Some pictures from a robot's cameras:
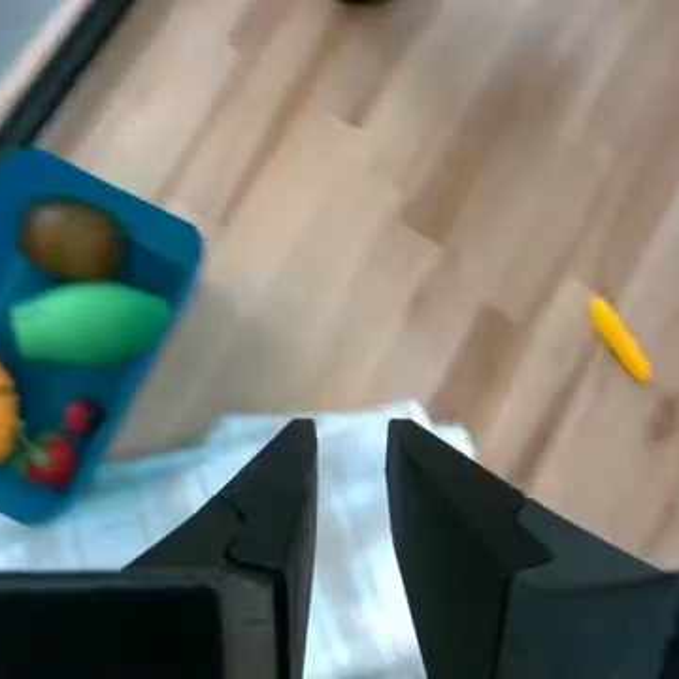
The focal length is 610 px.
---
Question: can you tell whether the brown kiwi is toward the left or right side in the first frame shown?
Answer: Left.

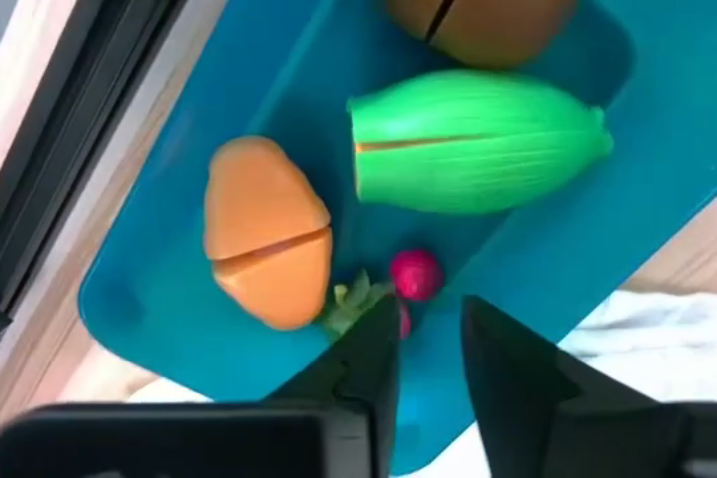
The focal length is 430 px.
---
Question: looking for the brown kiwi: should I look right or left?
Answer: Right.

